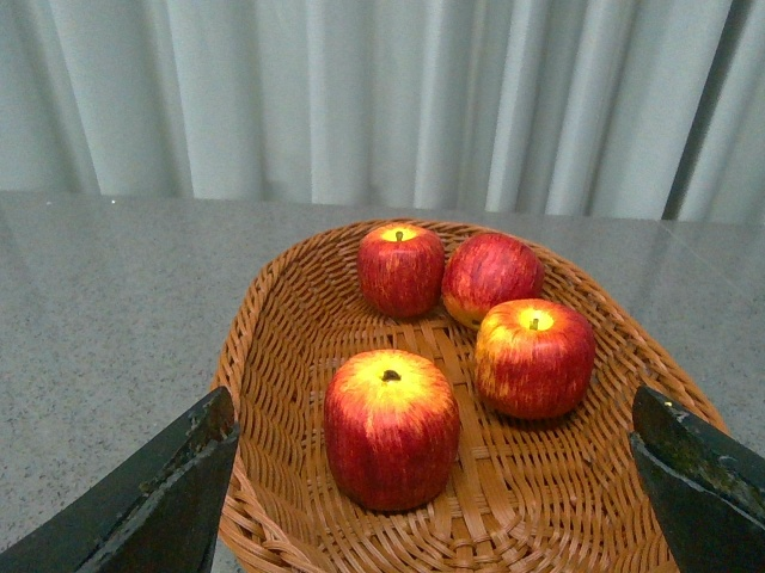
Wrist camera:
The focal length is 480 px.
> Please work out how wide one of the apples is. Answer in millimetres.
64 mm.
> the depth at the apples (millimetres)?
209 mm.
